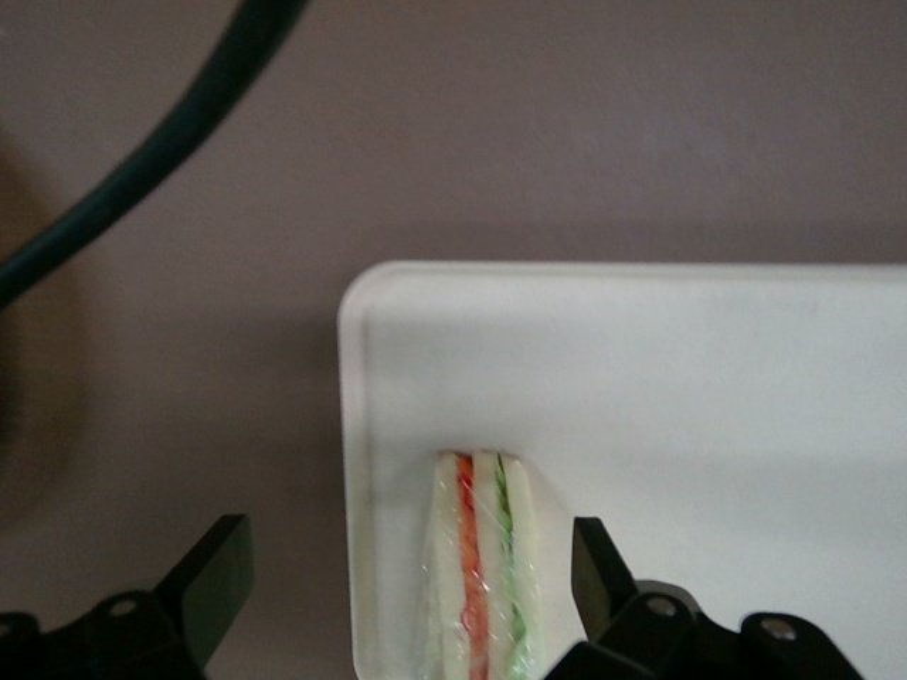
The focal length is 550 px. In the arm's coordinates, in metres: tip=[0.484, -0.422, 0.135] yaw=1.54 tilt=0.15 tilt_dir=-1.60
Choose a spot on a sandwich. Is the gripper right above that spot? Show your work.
Sandwich: pixel (482, 565)
Going straight down, the gripper lands at: (469, 406)
Offset right in the picture ≈ 0.012 m
Offset up in the picture ≈ -0.063 m
Picture right, in the arm's axes = (cos(yaw), sin(yaw)) = (cos(1.54), sin(1.54)) = (0.031, 1.000)
Picture up, in the arm's axes = (-sin(yaw), cos(yaw)) = (-1.000, 0.031)
Move = offset right · picture right + offset up · picture up = 0.012 · (0.031, 1.000) + (-0.063) · (-1.000, 0.031) = (0.063, 0.010) m
New position = tip + move = (0.484, -0.422) + (0.063, 0.010) = (0.547, -0.412) m
Distance to move = √(0.063² + 0.010²) = 0.064 m
Lined up (within 0.02 m)? 0.064 ≥ 0.02, so no
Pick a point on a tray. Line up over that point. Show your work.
Tray: pixel (680, 383)
Going straight down, the gripper lands at: (469, 406)
Offset right in the picture ≈ 0.107 m
Offset up in the picture ≈ 0.014 m
Picture right, in the arm's axes = (cos(yaw), sin(yaw)) = (cos(1.54), sin(1.54)) = (0.031, 1.000)
Picture up, in the arm's axes = (-sin(yaw), cos(yaw)) = (-1.000, 0.031)
Move = offset right · picture right + offset up · picture up = 0.107 · (0.031, 1.000) + 0.014 · (-1.000, 0.031) = (-0.011, 0.107) m
New position = tip + move = (0.484, -0.422) + (-0.011, 0.107) = (0.473, -0.315) m
Distance to move = √((-0.011)² + 0.107²) = 0.108 m
Lined up before the move (within 0.02 m)? 0.108 ≥ 0.02, so no
